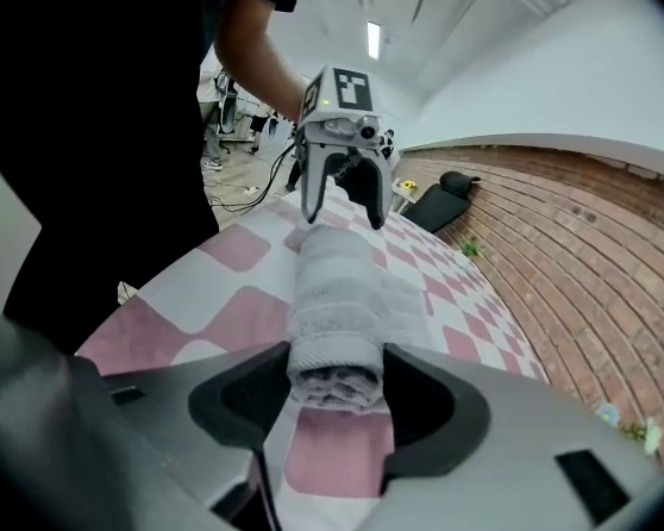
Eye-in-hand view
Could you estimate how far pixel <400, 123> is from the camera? 315.8 centimetres
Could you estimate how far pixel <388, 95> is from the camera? 289.6 centimetres
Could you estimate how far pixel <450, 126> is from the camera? 130.9 centimetres
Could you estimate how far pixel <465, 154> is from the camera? 113.9 centimetres
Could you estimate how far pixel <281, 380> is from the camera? 7.7 centimetres
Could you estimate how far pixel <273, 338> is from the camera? 13.4 centimetres
